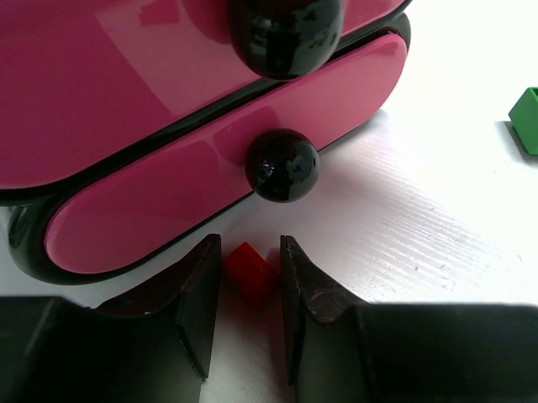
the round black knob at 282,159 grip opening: 29 mm
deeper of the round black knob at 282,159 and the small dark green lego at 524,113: the small dark green lego
